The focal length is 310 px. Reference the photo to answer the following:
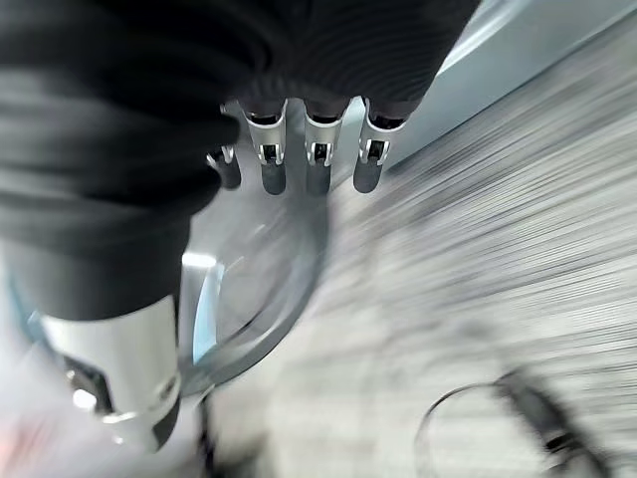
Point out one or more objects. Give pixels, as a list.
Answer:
- door glass [250, 300]

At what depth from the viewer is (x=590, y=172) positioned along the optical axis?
0.47m

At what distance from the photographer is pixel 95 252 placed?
52mm

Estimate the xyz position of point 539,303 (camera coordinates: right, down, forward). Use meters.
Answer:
(0.397, 0.084, 0.527)

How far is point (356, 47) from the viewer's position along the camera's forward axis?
0.07m

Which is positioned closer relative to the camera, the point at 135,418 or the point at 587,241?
the point at 135,418

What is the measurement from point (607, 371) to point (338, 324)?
21.50 inches

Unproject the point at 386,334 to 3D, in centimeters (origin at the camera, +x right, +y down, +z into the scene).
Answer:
(20.3, 19.5, 76.1)

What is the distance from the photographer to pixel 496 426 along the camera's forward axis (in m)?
0.58

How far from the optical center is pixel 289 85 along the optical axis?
2.98 inches

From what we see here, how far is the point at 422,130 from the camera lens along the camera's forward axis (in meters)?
0.56

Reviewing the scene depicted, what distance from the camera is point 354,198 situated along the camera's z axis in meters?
0.82

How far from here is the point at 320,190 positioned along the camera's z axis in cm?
21.1

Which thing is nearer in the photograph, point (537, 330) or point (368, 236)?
point (537, 330)

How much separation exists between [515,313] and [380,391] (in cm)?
37.4

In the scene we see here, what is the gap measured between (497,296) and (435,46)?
61.5 cm

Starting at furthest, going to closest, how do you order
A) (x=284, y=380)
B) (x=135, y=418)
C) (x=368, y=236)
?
1. (x=284, y=380)
2. (x=368, y=236)
3. (x=135, y=418)

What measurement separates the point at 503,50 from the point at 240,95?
489 mm
